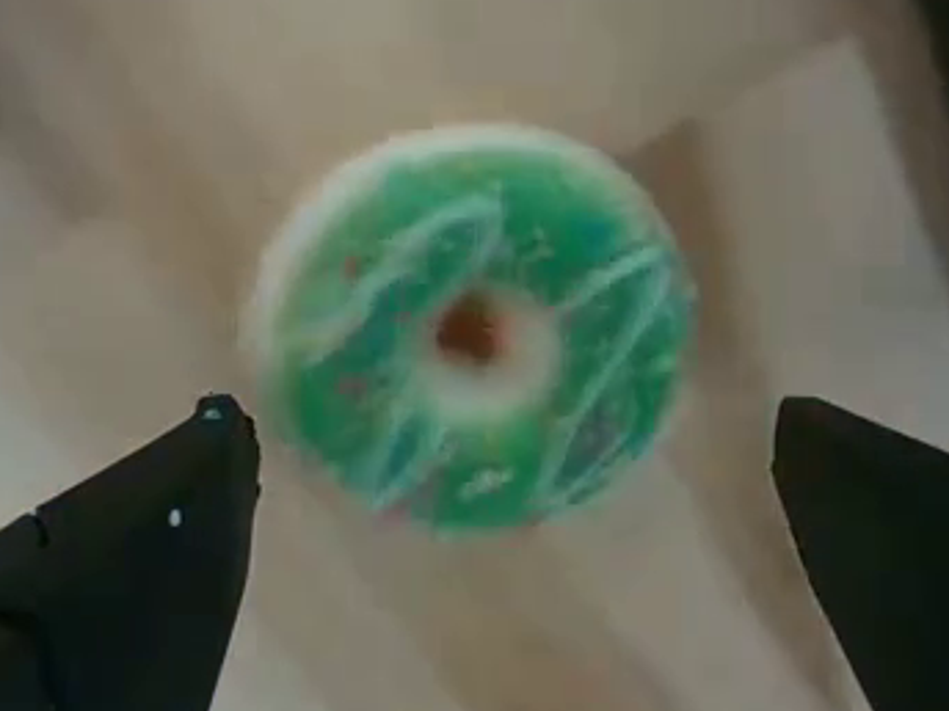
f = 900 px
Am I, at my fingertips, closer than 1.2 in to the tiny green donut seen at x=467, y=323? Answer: yes
